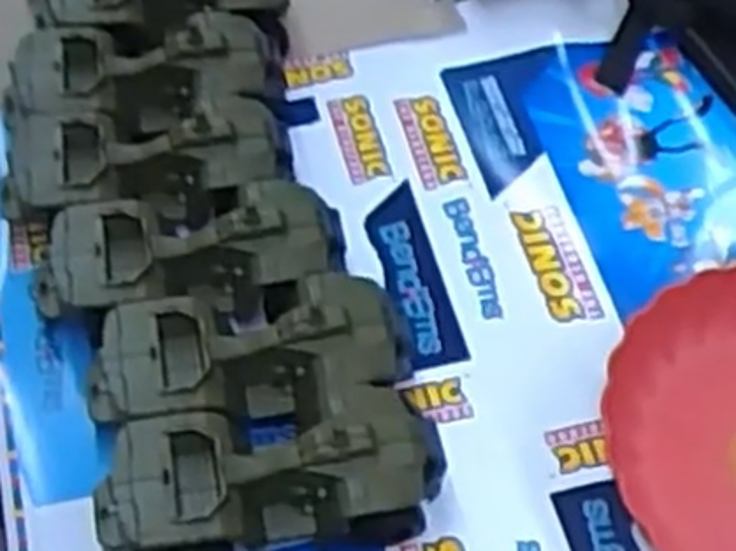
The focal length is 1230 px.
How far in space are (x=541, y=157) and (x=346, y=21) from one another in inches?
8.72

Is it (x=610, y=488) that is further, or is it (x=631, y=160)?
(x=631, y=160)

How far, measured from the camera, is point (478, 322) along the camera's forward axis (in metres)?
0.82

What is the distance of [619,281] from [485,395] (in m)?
0.13

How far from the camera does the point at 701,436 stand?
2.550 feet

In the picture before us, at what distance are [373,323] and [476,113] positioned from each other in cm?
24.4

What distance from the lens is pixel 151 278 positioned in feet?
2.45

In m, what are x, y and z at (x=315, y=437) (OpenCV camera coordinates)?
(-0.029, 0.090, 0.678)

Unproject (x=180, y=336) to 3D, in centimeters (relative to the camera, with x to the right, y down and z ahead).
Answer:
(-11.4, 3.7, 74.2)

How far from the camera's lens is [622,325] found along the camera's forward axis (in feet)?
2.65

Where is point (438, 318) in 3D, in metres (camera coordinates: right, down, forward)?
(0.047, 0.029, 0.820)

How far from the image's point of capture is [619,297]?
0.83 meters

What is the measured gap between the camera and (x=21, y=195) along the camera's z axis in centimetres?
78.5

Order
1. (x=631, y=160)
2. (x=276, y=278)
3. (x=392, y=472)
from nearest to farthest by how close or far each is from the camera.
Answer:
(x=392, y=472) < (x=276, y=278) < (x=631, y=160)

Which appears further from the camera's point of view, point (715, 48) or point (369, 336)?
point (715, 48)

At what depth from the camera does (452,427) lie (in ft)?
2.55

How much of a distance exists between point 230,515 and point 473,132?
0.36 meters

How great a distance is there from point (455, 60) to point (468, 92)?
31 mm

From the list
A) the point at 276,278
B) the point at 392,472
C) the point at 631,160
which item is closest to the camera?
the point at 392,472

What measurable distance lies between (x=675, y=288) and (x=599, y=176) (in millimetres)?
130

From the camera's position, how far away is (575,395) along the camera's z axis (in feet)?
2.56

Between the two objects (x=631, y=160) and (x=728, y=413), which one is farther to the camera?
(x=631, y=160)

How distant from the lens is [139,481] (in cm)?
67.4
